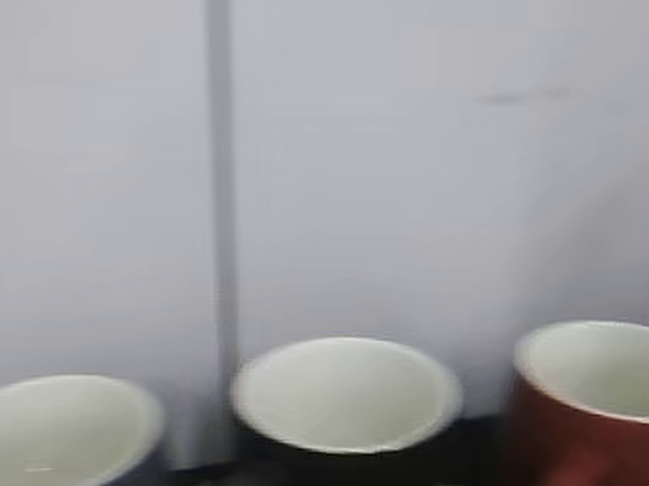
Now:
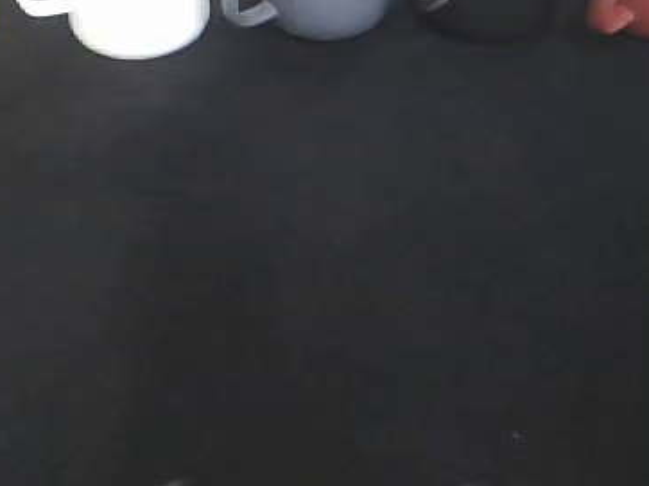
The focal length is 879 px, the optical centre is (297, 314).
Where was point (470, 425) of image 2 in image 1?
out of view
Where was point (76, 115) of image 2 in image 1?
out of view
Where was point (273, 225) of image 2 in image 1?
out of view
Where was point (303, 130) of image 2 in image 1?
out of view
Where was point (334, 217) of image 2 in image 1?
out of view
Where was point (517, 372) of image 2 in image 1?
out of view
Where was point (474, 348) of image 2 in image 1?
out of view
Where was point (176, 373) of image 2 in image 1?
out of view
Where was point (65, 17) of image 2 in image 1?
out of view
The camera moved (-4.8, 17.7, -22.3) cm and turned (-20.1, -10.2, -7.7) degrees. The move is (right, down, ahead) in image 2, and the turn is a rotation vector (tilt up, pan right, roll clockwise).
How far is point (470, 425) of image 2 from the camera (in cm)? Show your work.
In image 1: out of view, so can't triangulate
Depth by eye ≈ 34.7 cm
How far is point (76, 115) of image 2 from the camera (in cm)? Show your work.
In image 1: out of view, so can't triangulate
Depth by eye ≈ 50.1 cm
